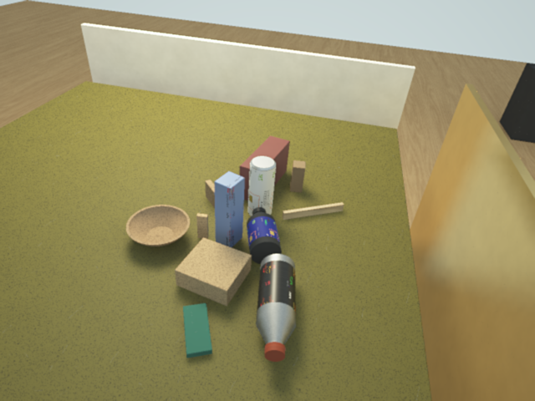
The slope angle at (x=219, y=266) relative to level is 0°.
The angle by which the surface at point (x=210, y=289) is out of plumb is 1°.
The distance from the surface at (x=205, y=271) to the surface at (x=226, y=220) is 11 centimeters.
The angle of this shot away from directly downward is 53°.
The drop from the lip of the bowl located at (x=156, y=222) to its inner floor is 3 centimeters.
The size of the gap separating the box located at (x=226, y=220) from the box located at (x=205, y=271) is 3 centimeters.
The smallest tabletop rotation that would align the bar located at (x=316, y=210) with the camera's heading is 70°.
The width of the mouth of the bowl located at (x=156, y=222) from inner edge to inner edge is 11 centimeters.
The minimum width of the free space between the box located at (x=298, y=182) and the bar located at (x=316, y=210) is 8 centimeters.
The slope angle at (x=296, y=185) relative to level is 90°.
